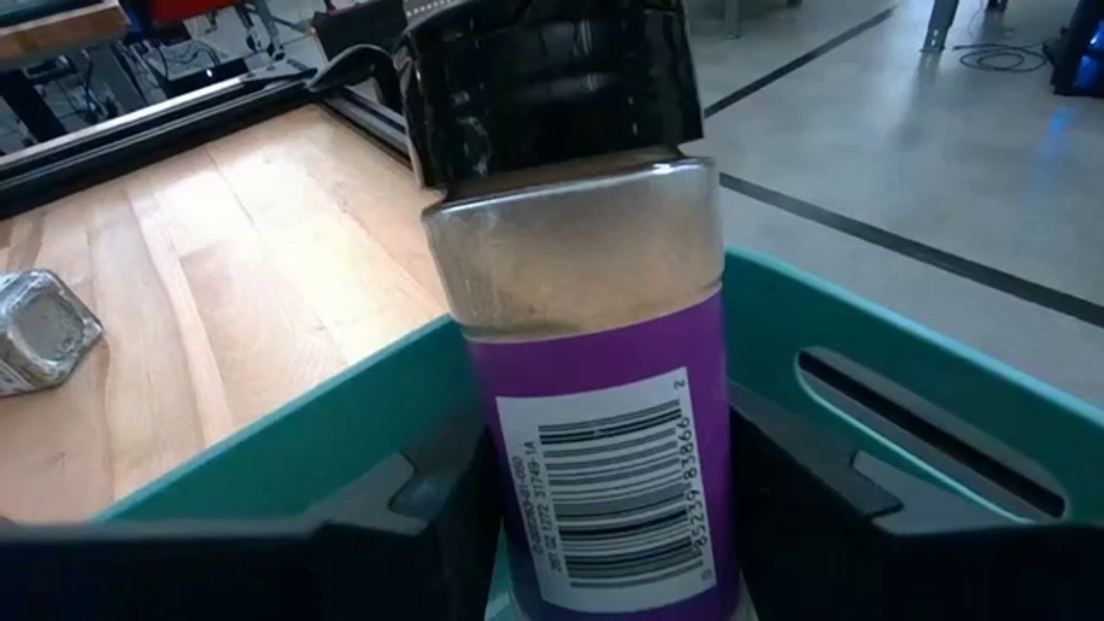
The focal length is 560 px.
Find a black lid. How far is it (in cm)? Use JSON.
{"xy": [549, 80], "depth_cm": 6.7}
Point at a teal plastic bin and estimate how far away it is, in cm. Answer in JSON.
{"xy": [304, 451], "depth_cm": 13.1}
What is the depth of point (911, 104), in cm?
204.0
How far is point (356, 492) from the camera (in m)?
0.064
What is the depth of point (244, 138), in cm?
48.9
